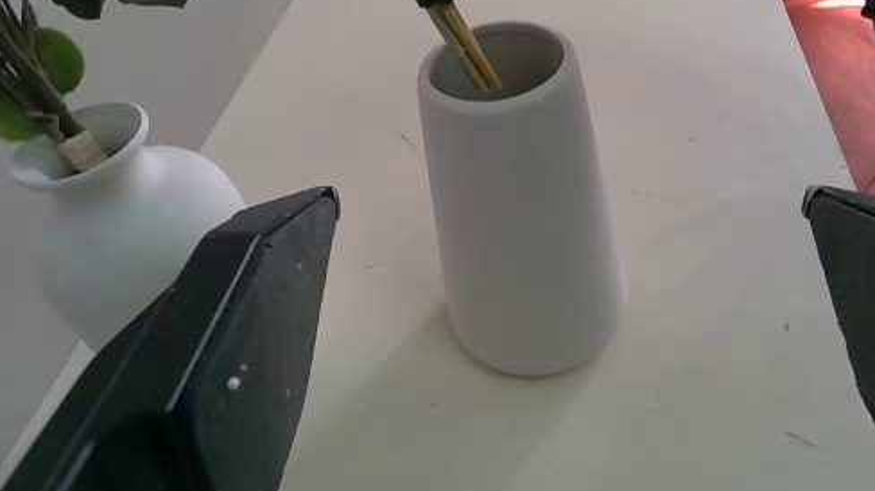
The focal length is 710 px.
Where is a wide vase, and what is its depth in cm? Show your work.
Position in the image: (520, 214)
Endpoints: (435, 212), (601, 187)
Size in the image = √((601 - 435)² + (212 - 187)²) = 168 px
Real size ≈ 6.7 cm
Depth = focal length × real size / size in the image = 710 × 6.7 / 168 = 28.3 cm
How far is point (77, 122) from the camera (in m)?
0.27
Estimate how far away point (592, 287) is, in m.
0.30
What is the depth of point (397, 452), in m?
0.29
